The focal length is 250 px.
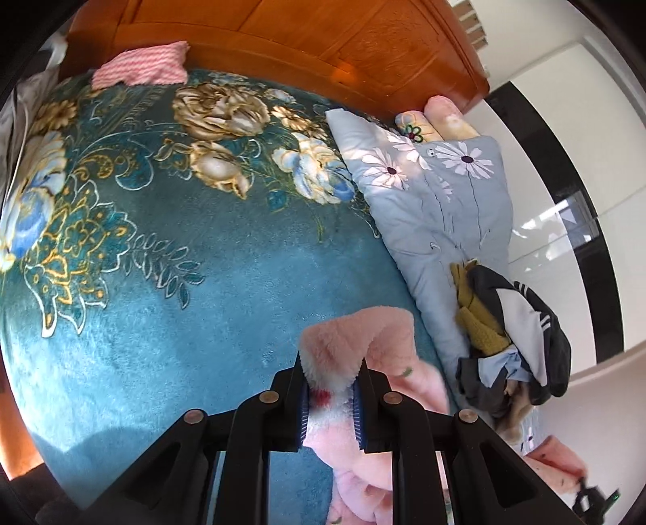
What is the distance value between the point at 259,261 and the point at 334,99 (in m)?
0.732

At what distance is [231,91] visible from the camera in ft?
1.309

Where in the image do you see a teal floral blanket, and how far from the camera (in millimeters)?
[210, 283], 259 millimeters

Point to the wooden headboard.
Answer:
(323, 45)

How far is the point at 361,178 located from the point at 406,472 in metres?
0.531

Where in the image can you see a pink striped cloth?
(141, 69)

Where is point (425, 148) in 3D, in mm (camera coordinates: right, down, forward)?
(352, -477, 737)

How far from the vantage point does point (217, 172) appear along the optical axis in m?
0.320

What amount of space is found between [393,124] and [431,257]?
2.673 ft

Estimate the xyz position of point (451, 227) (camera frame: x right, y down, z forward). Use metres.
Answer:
(0.388, -0.171, 0.685)

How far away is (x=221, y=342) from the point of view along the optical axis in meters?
0.243

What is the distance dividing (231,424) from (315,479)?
266mm

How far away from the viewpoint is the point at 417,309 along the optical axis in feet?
1.623

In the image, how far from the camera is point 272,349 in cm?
27.8

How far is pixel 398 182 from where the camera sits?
0.510 meters

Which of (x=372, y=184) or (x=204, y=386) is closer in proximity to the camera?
(x=204, y=386)

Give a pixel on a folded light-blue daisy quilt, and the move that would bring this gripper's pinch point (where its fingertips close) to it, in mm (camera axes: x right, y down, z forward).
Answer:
(440, 210), offset (329, -244, 509)

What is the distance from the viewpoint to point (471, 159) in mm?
728

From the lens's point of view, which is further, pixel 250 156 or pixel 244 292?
pixel 250 156

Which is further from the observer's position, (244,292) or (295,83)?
(295,83)

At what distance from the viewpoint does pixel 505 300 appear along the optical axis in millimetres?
464
